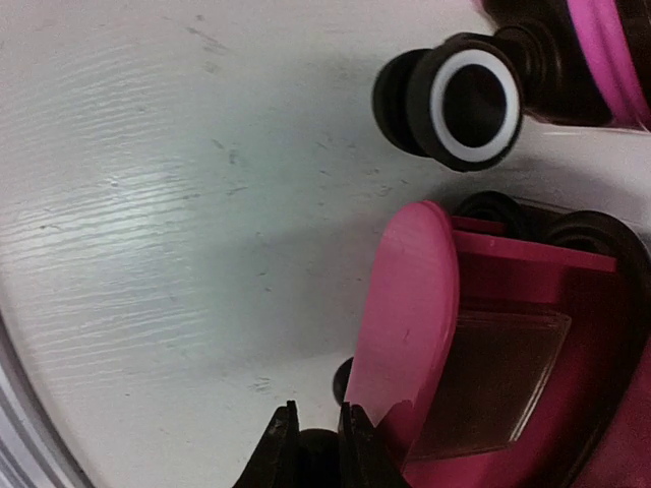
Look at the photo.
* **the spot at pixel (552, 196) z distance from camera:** 7.9 inches
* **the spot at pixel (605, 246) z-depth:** 3.5 inches
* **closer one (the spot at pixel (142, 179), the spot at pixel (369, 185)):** the spot at pixel (142, 179)
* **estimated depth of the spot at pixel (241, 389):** 7.1 inches
